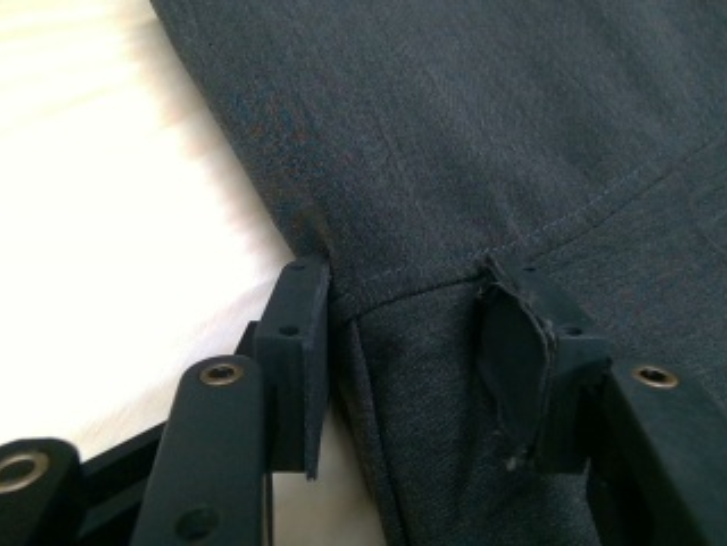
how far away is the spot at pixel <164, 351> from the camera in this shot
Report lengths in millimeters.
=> That's 106 mm.
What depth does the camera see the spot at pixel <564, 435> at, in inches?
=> That's 3.1 in.
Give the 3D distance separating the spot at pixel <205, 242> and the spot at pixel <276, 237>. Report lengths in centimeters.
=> 1.8 cm or so.
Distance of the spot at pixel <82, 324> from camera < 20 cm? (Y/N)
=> Y
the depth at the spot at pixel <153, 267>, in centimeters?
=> About 11.5 cm from the camera.
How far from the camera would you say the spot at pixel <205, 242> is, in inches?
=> Looks like 4.7 in.
